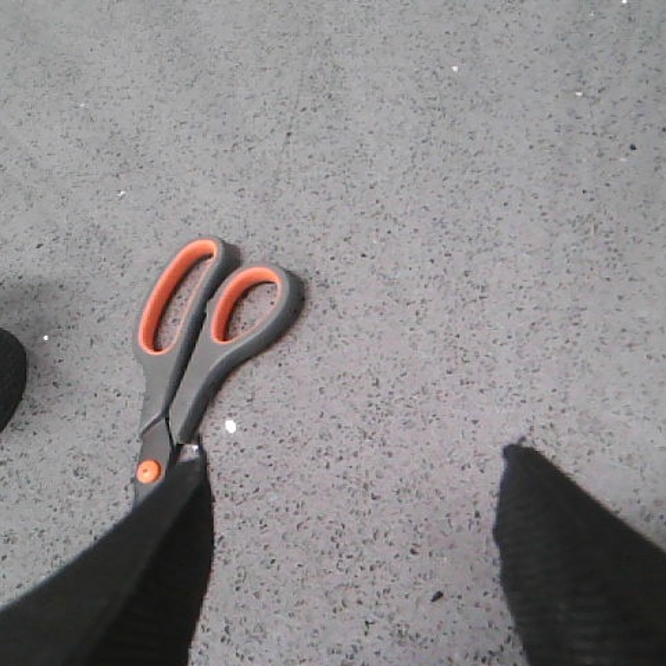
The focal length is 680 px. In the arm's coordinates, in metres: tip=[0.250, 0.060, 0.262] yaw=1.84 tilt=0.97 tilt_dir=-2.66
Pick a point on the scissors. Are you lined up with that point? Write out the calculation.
Scissors: at (188, 348)
Spot straight below the gripper: (490, 632)
Gap right in the picture ≈ -0.121 m
Gap up in the picture ≈ 0.126 m
Picture right, in the arm's axes = (cos(yaw), sin(yaw)) = (cos(1.84), sin(1.84)) = (-0.266, 0.964)
Picture up, in the arm's axes = (-sin(yaw), cos(yaw)) = (-0.964, -0.266)
Move = gap right * picture right + gap up * picture up = -0.121 * (-0.266, 0.964) + 0.126 * (-0.964, -0.266) = (-0.089, -0.150) m
New position = tip + move = (0.250, 0.060) + (-0.089, -0.150) = (0.161, -0.090) m
Distance to move = sqrt((-0.089)^2 + (-0.150)^2) = 0.174 m
Lined up (within 0.02 m)? 0.174 >= 0.02, so no
